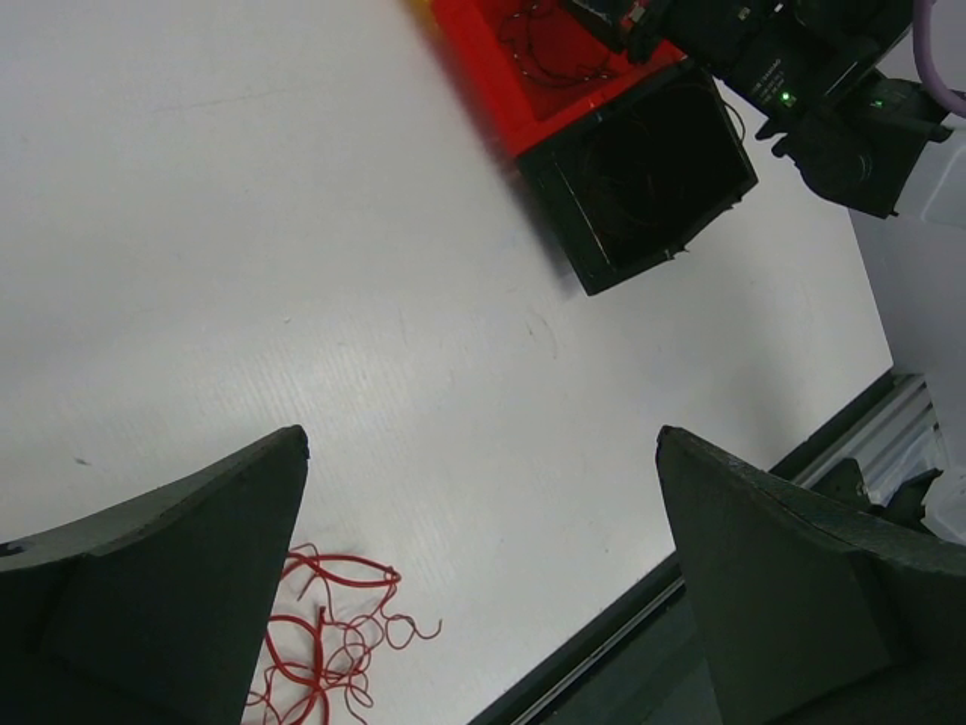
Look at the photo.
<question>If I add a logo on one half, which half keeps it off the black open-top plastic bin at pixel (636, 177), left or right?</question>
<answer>left</answer>
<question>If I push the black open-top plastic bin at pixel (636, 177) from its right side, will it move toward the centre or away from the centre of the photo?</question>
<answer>toward the centre</answer>
